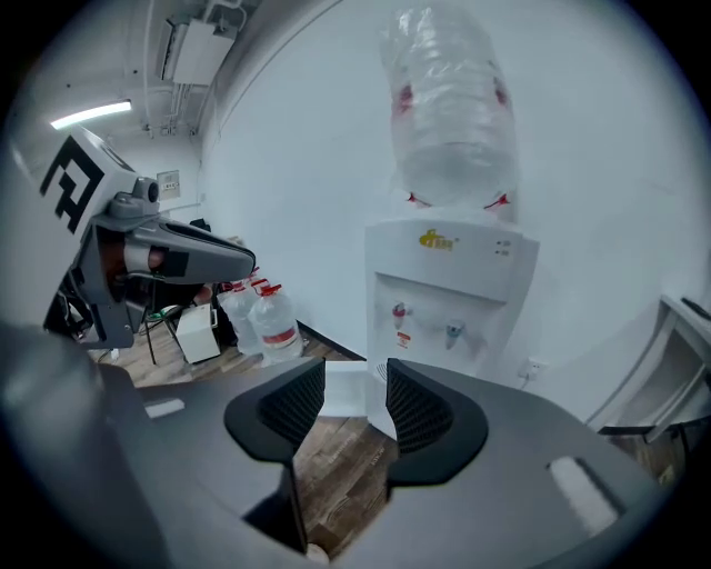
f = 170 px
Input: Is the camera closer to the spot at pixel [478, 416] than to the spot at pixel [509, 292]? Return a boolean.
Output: true
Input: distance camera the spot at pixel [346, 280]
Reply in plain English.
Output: I'd say 80.4 centimetres.
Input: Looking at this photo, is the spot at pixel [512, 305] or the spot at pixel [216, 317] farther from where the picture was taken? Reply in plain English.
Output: That would be the spot at pixel [216, 317].
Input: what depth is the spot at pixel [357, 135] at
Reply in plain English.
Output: I'd say 50.9 centimetres.
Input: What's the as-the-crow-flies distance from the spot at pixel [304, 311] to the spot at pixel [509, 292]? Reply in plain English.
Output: My estimate is 115.1 centimetres.
